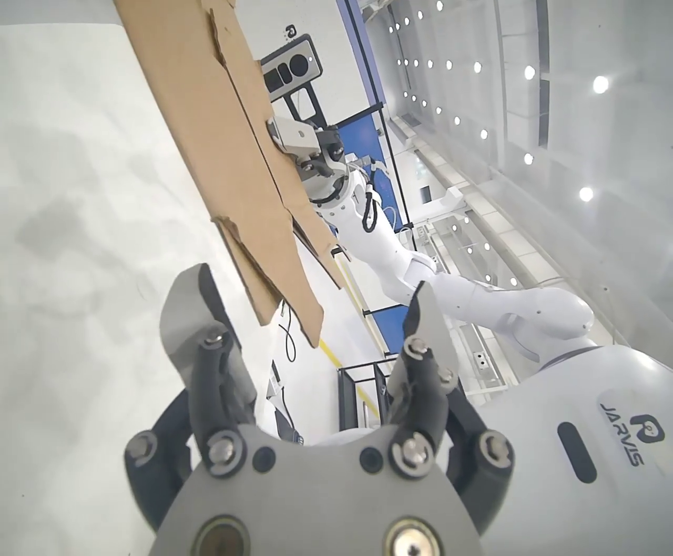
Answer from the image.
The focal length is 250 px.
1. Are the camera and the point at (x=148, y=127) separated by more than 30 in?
no
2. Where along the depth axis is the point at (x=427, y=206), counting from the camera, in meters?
5.90 m
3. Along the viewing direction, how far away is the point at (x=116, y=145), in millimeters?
316 mm
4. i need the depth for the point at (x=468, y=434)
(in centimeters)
7 cm
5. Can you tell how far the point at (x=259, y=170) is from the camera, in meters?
0.14 m
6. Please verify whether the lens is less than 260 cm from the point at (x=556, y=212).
no
